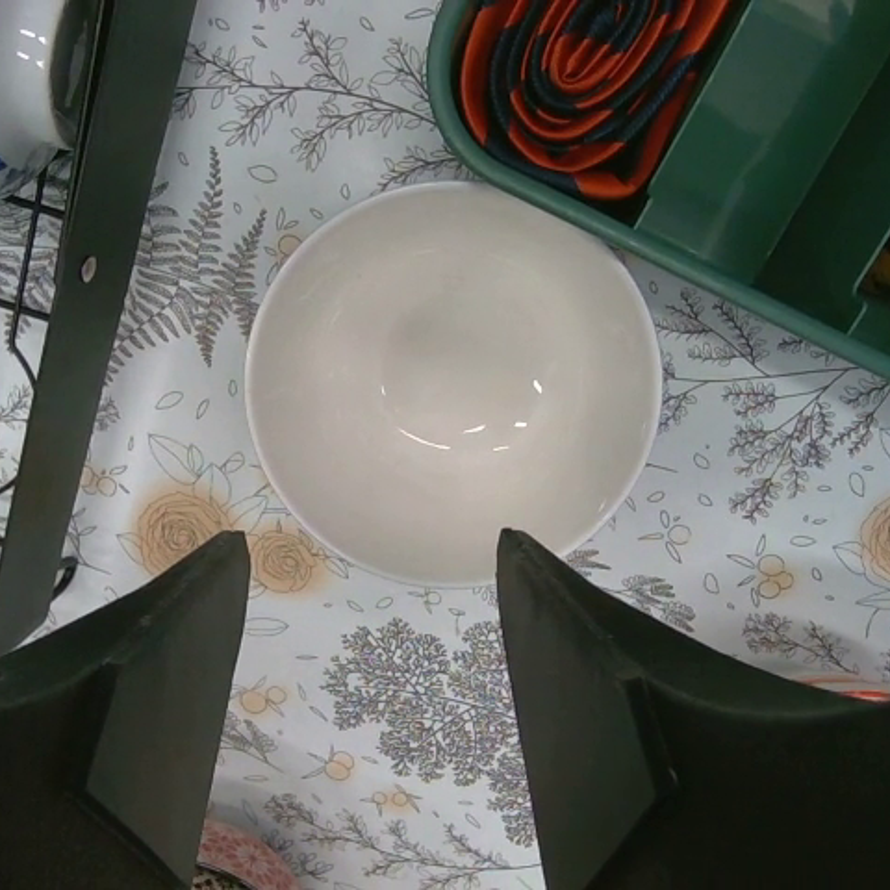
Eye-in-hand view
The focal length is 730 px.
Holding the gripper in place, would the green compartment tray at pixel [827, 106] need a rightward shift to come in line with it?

No.

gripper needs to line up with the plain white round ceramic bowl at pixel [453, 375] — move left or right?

right

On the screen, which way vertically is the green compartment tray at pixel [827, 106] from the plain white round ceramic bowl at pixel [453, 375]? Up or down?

up

